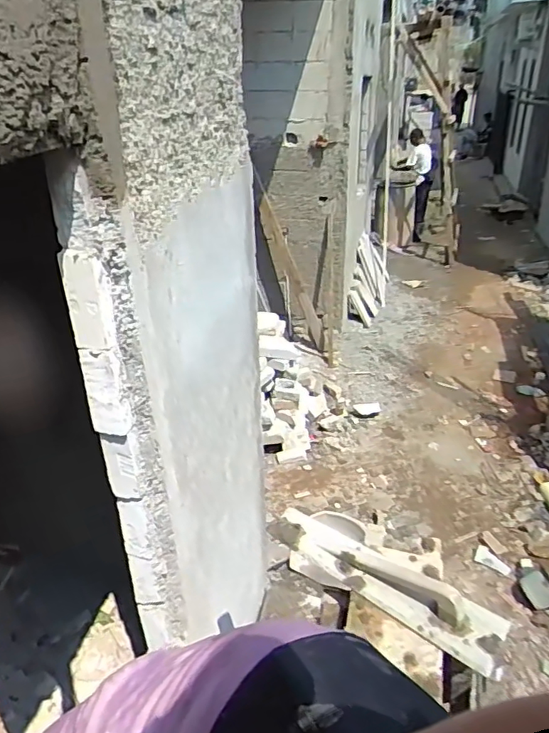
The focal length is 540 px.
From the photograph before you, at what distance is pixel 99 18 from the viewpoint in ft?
2.98

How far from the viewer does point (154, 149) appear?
3.892 ft

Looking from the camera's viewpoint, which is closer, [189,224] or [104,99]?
[104,99]

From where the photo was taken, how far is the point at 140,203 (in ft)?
3.69

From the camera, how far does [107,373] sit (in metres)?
1.12

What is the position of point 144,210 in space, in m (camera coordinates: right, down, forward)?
(-0.274, -0.328, 1.142)

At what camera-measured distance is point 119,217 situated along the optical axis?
1.03 m

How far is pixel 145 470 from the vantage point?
1278 millimetres

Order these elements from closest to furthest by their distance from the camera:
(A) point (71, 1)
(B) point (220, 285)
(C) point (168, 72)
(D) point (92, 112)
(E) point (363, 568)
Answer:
(A) point (71, 1) → (D) point (92, 112) → (E) point (363, 568) → (C) point (168, 72) → (B) point (220, 285)

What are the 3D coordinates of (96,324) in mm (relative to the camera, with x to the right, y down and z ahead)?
(-353, -82, 1076)

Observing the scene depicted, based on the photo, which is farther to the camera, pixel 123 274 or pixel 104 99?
pixel 123 274

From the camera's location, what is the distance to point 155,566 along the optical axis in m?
1.42

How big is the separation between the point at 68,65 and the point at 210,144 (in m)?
0.68

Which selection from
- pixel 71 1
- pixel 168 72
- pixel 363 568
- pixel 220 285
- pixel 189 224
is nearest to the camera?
pixel 71 1

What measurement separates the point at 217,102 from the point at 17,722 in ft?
8.22

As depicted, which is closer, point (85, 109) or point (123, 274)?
point (85, 109)

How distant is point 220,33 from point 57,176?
0.79 metres

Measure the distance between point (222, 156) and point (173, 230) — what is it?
379 mm

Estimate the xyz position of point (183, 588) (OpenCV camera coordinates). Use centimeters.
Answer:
(-26.5, 64.4, 157.4)

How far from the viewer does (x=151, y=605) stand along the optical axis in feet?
4.88

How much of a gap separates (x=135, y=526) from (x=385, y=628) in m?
0.66

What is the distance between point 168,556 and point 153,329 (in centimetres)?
64.4

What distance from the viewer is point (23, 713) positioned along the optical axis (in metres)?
2.28
